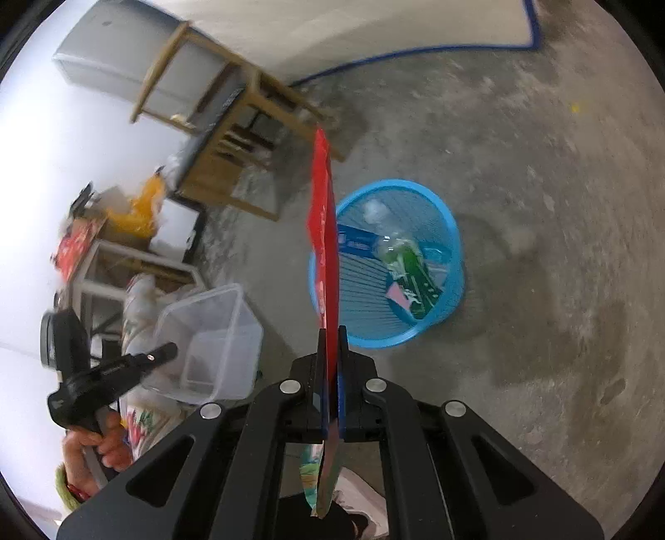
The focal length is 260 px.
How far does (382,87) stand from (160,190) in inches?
60.98

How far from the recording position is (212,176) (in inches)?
48.50

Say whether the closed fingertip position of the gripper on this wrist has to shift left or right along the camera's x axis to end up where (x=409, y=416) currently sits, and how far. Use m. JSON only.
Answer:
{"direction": "right", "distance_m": 0.022}

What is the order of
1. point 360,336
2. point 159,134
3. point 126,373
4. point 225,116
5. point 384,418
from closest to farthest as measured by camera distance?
point 384,418 < point 126,373 < point 360,336 < point 225,116 < point 159,134

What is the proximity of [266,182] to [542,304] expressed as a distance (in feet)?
3.617

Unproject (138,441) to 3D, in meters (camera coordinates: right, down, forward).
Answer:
(-0.285, 0.249, 0.241)

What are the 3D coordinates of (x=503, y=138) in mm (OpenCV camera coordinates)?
(397, -311, 421)

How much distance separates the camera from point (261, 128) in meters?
1.312

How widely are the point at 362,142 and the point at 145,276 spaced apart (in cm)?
85.5

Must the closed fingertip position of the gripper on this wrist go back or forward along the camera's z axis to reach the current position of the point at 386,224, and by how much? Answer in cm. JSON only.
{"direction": "forward", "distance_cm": 28.5}

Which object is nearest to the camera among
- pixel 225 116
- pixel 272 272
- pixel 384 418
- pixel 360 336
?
pixel 384 418

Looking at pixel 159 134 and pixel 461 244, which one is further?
pixel 159 134

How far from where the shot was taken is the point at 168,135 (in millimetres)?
1545

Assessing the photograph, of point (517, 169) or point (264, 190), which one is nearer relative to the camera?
point (517, 169)

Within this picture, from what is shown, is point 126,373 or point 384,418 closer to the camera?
point 384,418

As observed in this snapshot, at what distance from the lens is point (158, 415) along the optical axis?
0.304 m

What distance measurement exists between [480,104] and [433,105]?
0.144m

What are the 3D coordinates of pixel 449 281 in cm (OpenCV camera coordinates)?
(14.0, 0.8, 27.4)

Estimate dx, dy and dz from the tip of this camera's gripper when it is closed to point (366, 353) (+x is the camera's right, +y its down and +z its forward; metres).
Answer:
(0.084, 0.143, 0.436)

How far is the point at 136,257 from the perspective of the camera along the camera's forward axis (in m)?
1.161

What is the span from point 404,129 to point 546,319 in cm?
59.9

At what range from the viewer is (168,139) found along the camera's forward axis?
156.4cm

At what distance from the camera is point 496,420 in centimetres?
33.5

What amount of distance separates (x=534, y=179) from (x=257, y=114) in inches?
59.82

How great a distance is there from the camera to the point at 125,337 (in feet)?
1.467

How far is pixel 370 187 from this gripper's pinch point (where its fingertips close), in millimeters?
319

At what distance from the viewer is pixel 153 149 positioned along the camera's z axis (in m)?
1.529
